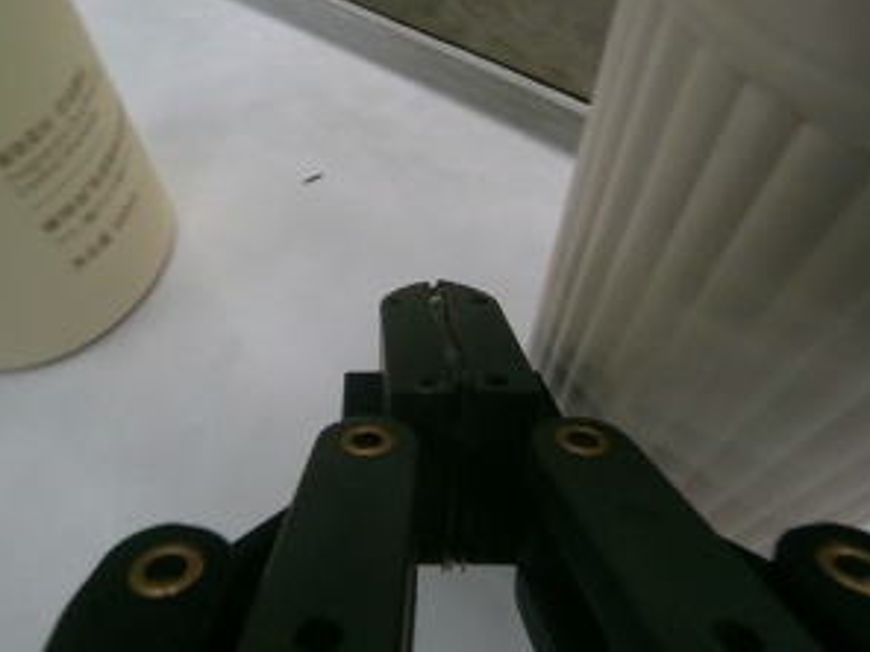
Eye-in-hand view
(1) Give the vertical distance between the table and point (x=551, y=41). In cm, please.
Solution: approximately 1.9 centimeters
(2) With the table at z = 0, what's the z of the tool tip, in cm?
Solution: approximately 4.2 centimeters
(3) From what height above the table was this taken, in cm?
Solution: approximately 14.0 centimeters
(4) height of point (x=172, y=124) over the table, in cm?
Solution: approximately 0.0 centimeters
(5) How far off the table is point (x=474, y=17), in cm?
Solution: approximately 1.7 centimeters
